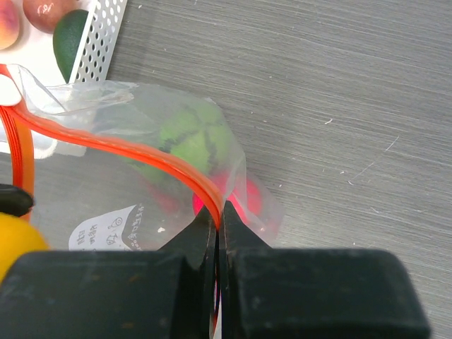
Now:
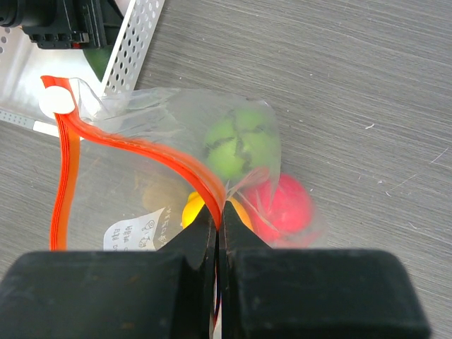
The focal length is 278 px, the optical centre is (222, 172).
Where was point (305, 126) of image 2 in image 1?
[269, 126]
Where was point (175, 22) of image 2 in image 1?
[136, 34]
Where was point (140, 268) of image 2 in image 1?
on the gripper
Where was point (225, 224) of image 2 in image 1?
on the gripper
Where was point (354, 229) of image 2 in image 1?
[323, 218]
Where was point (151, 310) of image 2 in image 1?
on the gripper
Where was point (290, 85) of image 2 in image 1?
[252, 88]
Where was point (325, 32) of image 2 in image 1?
[280, 36]
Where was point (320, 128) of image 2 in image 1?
[283, 127]
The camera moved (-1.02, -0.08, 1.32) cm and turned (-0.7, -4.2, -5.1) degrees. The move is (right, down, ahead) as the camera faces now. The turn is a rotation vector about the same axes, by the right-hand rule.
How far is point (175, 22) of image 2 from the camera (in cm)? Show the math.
Match in image 1: (136, 34)
Lens distortion: small
With the camera's turn undone = (136, 34) rotated by (0.7, 4.2, 5.1) degrees = (170, 26)
Shift in x = 170 - 175 = -5 px, too small to triangulate
Depth by eye: about 38.8 cm
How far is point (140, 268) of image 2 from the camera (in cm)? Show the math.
Match in image 1: it moves with the camera, so can't triangulate
Depth by eye: about 3.3 cm
